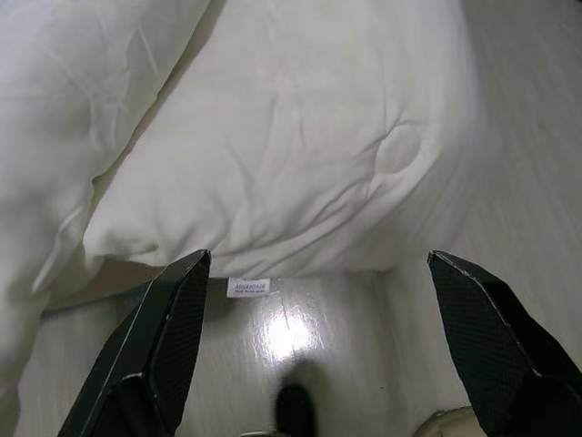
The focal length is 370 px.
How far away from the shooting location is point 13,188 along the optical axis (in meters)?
0.159

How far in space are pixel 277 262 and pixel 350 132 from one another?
101 millimetres

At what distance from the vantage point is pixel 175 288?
84 mm

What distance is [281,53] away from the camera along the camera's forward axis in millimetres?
229

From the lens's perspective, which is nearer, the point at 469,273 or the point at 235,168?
the point at 469,273

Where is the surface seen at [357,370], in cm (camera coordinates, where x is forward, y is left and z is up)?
(63.3, -11.4, -27.3)

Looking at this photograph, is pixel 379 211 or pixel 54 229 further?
pixel 379 211

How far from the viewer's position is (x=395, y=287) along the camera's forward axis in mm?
669

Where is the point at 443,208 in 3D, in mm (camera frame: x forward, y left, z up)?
(296, -122, 3)

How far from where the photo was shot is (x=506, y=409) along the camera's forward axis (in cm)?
7.5

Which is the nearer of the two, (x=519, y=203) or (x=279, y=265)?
(x=279, y=265)

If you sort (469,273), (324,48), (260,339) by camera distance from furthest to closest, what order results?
(260,339)
(324,48)
(469,273)

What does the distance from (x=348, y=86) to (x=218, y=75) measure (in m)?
0.079

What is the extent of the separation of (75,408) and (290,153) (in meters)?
0.169

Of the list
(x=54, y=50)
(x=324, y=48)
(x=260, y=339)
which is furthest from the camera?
(x=260, y=339)

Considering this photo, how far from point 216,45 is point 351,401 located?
595mm

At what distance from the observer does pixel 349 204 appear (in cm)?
23.9

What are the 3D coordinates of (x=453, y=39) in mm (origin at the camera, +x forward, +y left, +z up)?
(249, -109, 117)

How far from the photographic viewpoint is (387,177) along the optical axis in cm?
24.1

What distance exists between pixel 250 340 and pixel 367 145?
0.527 m

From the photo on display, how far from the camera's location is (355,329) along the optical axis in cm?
65.6

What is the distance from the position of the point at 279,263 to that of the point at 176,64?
0.143m

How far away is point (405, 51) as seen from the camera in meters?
0.238
